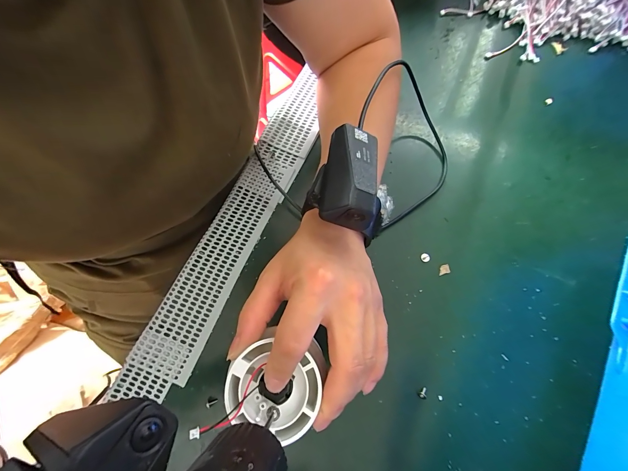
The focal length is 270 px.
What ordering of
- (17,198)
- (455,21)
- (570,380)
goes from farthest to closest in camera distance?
(455,21), (570,380), (17,198)

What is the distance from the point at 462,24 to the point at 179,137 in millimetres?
426

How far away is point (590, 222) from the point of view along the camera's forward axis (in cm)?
26.6

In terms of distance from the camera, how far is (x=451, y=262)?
0.861 feet

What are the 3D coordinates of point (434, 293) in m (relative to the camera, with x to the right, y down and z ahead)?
(0.113, 0.054, 0.254)

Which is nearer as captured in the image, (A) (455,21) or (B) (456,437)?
(B) (456,437)

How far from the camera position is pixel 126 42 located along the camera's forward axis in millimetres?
140

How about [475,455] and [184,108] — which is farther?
[475,455]

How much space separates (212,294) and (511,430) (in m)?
0.274

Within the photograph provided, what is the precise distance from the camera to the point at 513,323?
0.807ft

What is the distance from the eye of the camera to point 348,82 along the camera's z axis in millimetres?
237

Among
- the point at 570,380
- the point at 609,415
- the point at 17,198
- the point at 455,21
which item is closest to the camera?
the point at 17,198

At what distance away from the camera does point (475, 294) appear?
254 millimetres

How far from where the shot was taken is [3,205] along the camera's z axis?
0.470 feet

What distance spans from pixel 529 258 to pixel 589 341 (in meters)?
0.079

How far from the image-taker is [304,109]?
316 mm

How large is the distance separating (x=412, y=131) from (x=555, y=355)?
0.847 ft

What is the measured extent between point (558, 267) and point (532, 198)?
7.4cm

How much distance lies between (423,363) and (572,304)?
0.486ft

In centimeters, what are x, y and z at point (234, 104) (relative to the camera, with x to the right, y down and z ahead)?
(-5.8, -9.6, 19.8)

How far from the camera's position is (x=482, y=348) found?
0.238m

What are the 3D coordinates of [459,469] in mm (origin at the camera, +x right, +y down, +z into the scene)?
(112, 180, 208)

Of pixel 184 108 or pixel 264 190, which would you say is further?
pixel 264 190
